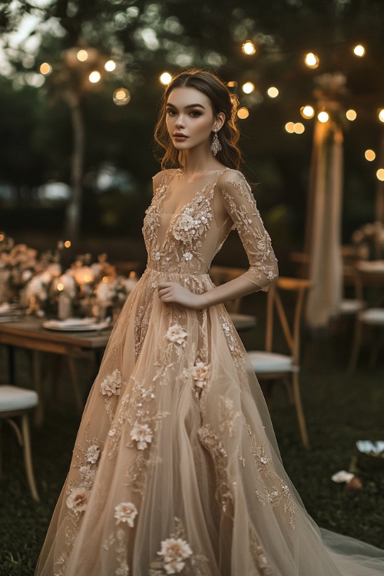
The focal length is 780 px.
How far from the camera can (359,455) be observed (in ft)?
15.2

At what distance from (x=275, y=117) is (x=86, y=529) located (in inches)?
538

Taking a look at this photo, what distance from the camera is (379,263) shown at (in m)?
8.73

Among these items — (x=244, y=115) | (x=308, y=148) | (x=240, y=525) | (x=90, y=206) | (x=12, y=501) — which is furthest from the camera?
(x=90, y=206)

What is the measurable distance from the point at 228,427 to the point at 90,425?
0.54 metres

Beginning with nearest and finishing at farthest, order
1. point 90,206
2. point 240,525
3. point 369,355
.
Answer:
point 240,525, point 369,355, point 90,206

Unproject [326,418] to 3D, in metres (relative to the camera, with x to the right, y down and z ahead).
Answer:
(1.03, 1.00, 6.03)

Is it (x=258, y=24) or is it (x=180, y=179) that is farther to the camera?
(x=258, y=24)

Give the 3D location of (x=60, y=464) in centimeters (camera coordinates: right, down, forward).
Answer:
(-80, 107, 475)

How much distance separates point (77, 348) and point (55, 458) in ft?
3.37

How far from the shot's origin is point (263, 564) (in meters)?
2.63

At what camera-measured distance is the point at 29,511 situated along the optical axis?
3.98 meters

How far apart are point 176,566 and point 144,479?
29 centimetres

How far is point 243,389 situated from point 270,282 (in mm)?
398

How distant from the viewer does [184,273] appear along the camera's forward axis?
2.86 m

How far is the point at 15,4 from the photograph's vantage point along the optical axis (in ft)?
16.6

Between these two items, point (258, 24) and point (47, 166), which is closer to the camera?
point (258, 24)

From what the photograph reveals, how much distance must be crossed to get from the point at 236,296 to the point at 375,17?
7.08 meters

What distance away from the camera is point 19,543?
359 centimetres

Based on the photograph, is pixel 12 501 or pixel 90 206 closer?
pixel 12 501

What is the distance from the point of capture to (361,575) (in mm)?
3162

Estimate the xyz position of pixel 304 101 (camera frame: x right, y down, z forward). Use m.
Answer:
(1.52, -2.52, 10.59)

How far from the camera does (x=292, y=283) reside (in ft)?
17.7
